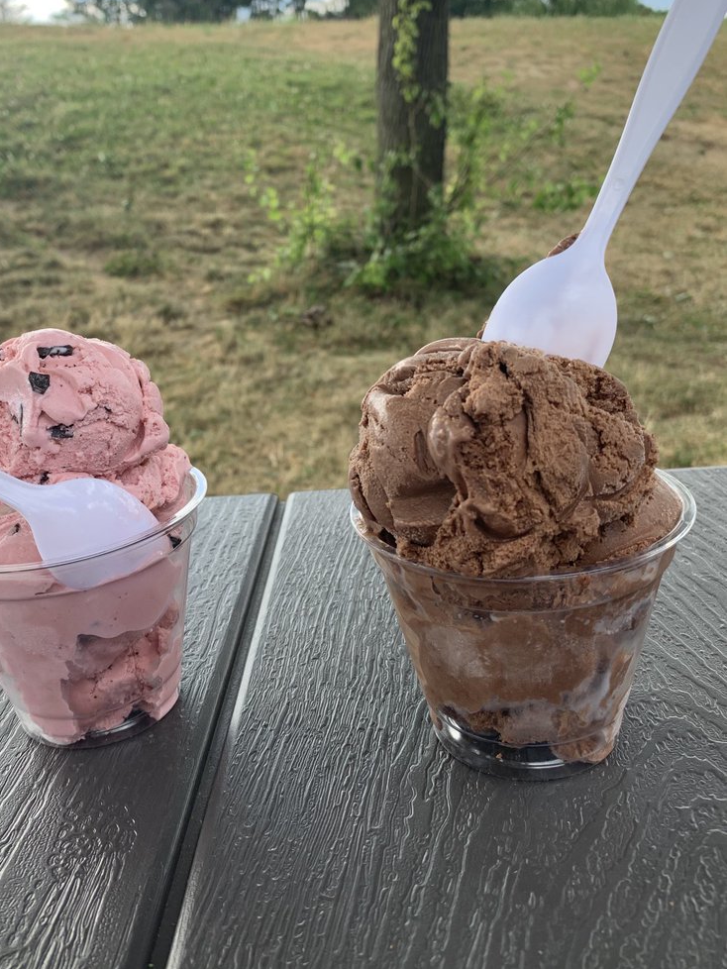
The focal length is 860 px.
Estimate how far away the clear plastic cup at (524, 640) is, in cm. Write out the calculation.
Endpoints: (350, 517), (695, 517)
True size ≈ 10.2 cm
Size in pixels = 695 − 350 = 345 px
Depth = focal length × true size ÷ size in pixels = 860 × 10.2 ÷ 345 = 25.4 cm
